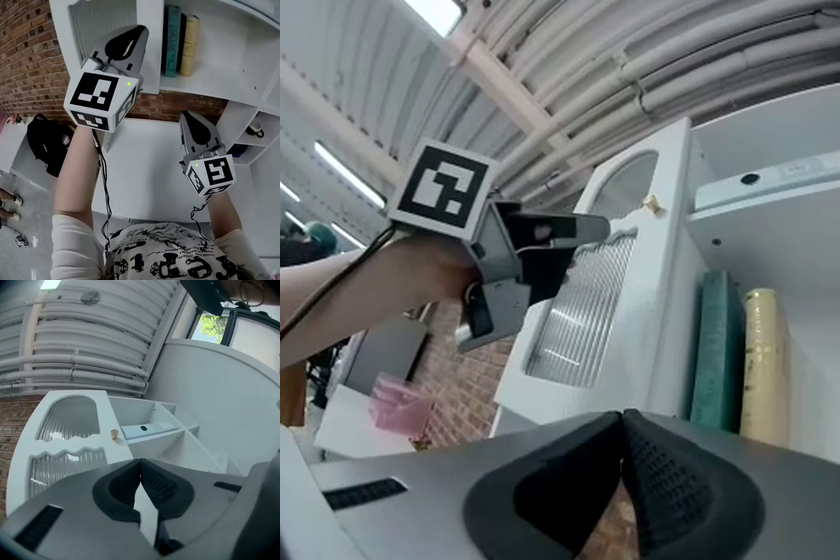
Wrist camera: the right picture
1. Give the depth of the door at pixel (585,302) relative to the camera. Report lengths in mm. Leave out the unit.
406
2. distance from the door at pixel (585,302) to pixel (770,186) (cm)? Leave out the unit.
33.3
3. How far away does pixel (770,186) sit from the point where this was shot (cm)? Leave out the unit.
24.2
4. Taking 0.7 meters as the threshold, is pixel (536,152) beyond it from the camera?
yes
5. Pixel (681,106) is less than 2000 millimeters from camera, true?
yes
